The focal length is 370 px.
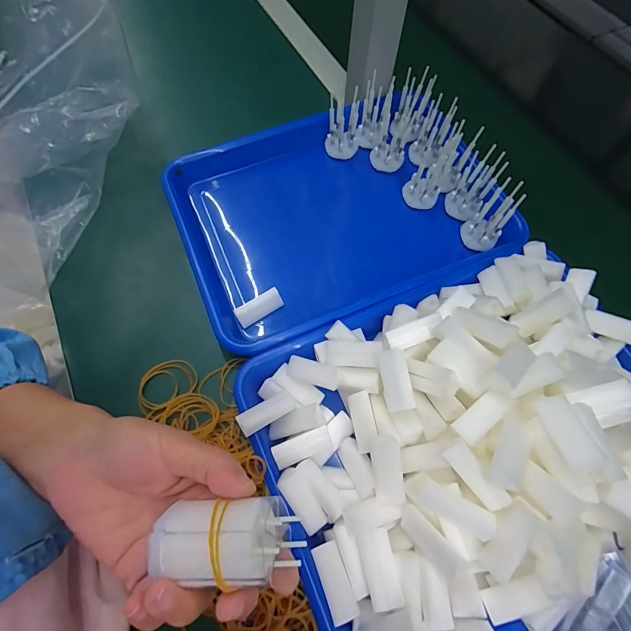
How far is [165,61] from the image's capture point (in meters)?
0.567

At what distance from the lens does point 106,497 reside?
0.210m

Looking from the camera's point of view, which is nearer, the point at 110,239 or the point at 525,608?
the point at 525,608

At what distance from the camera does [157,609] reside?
17.0cm

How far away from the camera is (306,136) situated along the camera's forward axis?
43.4 cm

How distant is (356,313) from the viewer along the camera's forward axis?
33.4 cm

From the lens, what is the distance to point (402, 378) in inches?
10.91

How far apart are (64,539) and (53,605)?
1.25 inches

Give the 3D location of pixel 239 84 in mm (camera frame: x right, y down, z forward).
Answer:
(-117, -356, 571)

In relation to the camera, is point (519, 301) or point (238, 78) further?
point (238, 78)

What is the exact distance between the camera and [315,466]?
0.288 meters

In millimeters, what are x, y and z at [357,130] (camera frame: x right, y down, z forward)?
(50, -222, 444)

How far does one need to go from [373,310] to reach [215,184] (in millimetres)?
247

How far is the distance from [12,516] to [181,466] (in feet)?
0.289

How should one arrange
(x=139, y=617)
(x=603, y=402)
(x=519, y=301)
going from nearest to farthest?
(x=139, y=617)
(x=603, y=402)
(x=519, y=301)

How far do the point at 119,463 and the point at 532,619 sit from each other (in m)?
0.261

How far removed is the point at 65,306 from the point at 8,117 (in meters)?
0.211

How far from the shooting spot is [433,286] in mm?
346

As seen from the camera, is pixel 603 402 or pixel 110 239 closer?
pixel 603 402

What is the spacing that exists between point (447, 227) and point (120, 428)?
0.370 meters

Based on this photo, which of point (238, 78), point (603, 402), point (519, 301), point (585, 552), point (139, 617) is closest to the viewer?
point (139, 617)

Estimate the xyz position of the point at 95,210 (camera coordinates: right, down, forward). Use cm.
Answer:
(-24.2, -11.6, 40.8)

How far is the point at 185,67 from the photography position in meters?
0.570
